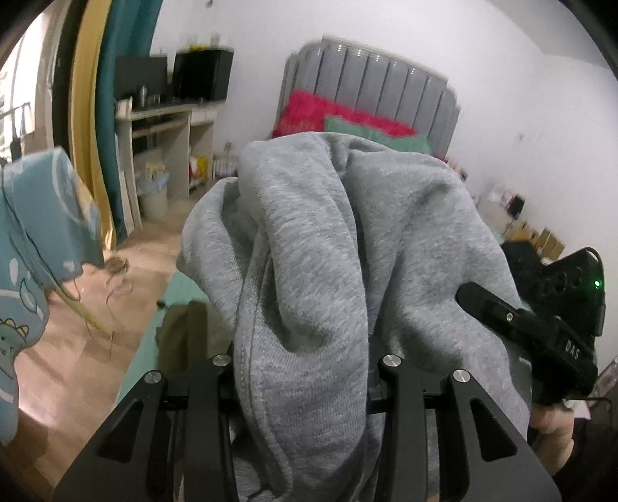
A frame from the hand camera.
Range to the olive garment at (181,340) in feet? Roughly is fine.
1
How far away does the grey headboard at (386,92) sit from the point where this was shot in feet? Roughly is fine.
5
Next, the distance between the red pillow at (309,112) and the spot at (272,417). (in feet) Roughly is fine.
5
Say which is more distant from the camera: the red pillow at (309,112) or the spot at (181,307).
red pillow at (309,112)
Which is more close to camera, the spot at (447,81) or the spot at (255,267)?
spot at (255,267)
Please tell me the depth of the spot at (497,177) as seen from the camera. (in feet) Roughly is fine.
6
